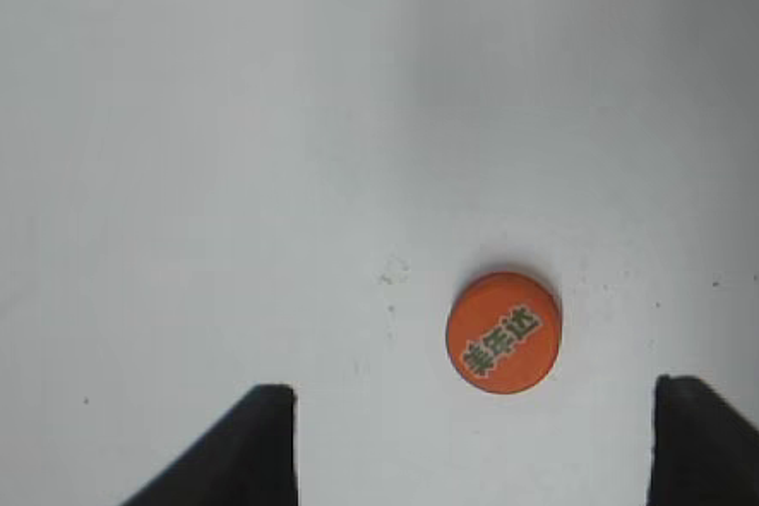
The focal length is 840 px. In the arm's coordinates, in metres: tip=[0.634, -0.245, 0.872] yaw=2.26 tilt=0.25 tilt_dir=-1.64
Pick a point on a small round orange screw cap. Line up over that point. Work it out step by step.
Small round orange screw cap: at (504, 328)
Spot straight below the gripper: (528, 297)
Gap right in the image ≈ -0.005 m
Gap up in the image ≈ -0.008 m
Image right, in the arm's axes = (cos(yaw), sin(yaw)) = (cos(2.26), sin(2.26)) = (-0.636, 0.772)
Image up, in the arm's axes = (-sin(yaw), cos(yaw)) = (-0.772, -0.636)
Move = gap right * image right + gap up * image up = -0.005 * (-0.636, 0.772) + (-0.008) * (-0.772, -0.636) = (0.009, 0.001) m
New position = tip + move = (0.634, -0.245) + (0.009, 0.001) = (0.643, -0.244) m
Distance to move = sqrt(0.009^2 + 0.001^2) = 0.009 m
Lined up to begin with (within 0.02 m)? 0.009 < 0.02, so yes
